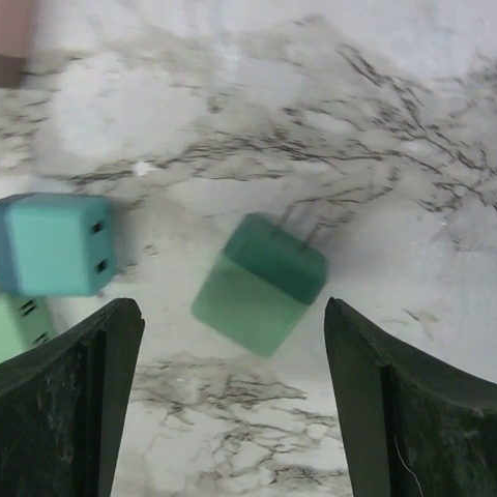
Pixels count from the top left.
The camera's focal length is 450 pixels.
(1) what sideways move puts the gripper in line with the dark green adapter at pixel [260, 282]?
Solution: Close to 11 millimeters to the right.
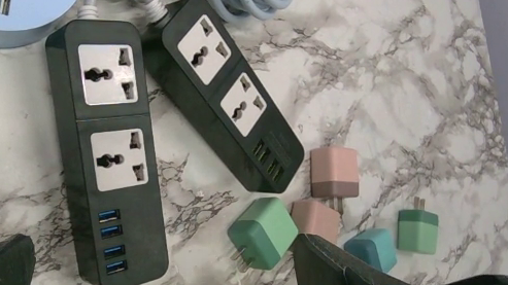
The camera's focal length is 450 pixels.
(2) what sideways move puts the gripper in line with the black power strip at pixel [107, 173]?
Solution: Close to 39 millimeters to the left.
